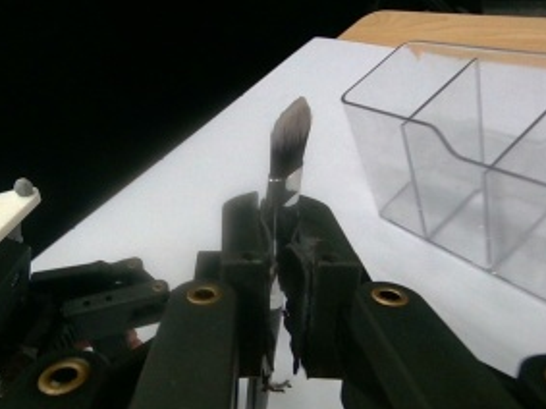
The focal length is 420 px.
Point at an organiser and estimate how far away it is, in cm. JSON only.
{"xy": [496, 130], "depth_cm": 23.8}
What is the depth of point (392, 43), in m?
0.478
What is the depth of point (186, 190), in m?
0.423
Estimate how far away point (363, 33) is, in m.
0.519
